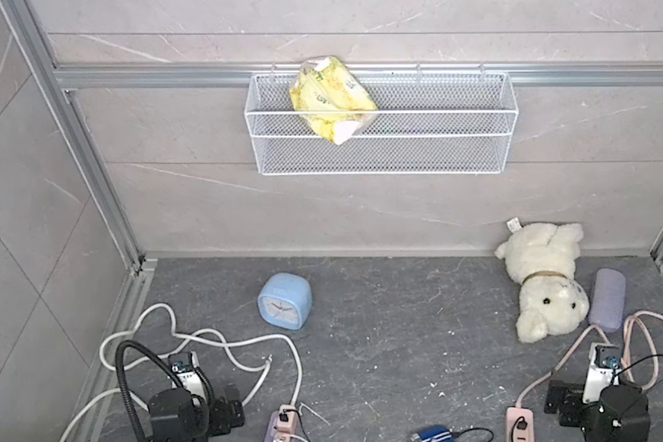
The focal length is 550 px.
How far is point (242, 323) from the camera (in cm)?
111.7
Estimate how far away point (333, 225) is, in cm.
121.7
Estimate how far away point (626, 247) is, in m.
1.265
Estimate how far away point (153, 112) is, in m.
1.008
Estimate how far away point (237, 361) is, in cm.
105.1
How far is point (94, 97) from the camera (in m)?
0.987
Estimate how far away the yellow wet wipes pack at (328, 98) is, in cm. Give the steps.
Actual size ≈ 13.7 cm
Endpoints: (301, 64), (355, 131)
Size in pixels = √((355 - 301)² + (131 - 64)²) = 86 px
Distance from the camera = focal length · actual size / size in pixels = 550 · 13.7 / 86 = 87.6 cm
